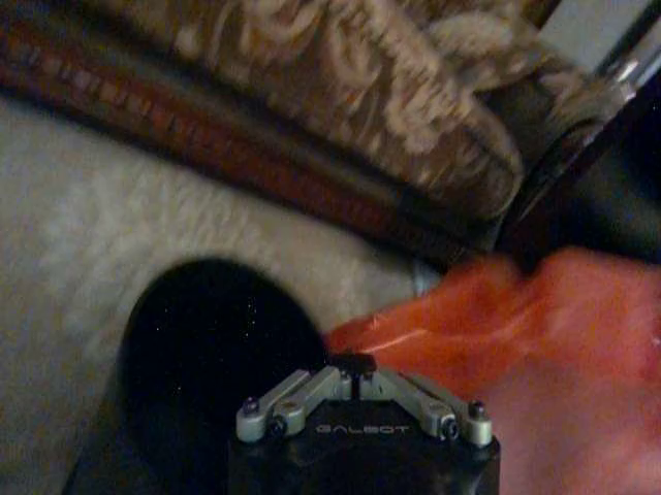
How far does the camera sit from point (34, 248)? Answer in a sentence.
The range from the camera to point (34, 248) is 50.4 cm.
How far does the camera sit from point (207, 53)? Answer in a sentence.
The range from the camera to point (207, 53) is 53.5 cm.
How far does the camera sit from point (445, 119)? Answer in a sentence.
The range from the camera to point (445, 119) is 81.1 cm.
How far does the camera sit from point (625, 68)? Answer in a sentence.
The range from the camera to point (625, 68) is 172.1 cm.
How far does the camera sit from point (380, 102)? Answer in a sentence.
The range from the camera to point (380, 102) is 70.7 cm.
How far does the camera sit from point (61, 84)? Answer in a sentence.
The range from the camera to point (61, 84) is 55.9 cm.
